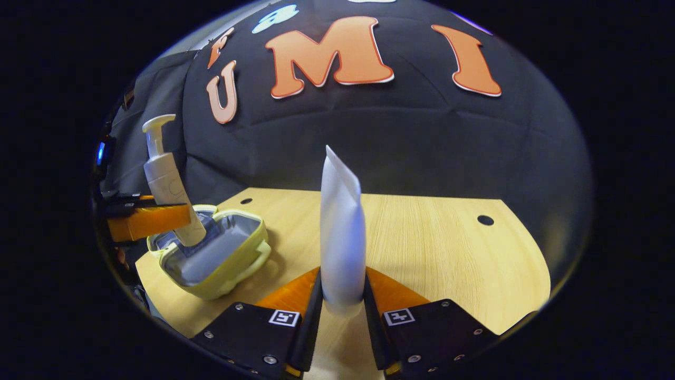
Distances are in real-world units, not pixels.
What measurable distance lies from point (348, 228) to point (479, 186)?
0.50 m

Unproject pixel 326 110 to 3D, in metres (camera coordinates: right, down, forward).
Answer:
(-0.031, -0.249, 0.387)

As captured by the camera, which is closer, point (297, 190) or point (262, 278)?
point (262, 278)

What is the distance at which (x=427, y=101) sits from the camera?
0.964 feet

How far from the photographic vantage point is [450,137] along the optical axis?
32.9cm

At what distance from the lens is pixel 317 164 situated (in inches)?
20.33

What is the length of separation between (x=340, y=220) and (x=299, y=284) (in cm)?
7.1

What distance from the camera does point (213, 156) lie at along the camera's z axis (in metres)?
0.63

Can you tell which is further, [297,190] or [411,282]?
[297,190]

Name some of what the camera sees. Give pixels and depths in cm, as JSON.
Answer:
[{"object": "suitcase", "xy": [211, 258], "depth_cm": 29.2}, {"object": "white tube", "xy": [341, 237], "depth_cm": 9.6}, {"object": "table", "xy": [432, 243], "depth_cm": 29.9}]

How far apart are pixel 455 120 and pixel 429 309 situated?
1.405ft

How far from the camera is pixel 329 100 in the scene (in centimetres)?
36.7

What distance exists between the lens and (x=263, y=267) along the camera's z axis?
0.949ft

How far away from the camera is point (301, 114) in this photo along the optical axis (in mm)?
413

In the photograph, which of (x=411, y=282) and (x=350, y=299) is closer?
(x=350, y=299)

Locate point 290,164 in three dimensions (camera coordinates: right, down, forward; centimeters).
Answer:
(-16.2, -11.8, 54.7)

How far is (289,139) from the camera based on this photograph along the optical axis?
0.48 meters

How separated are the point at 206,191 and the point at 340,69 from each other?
87.0cm
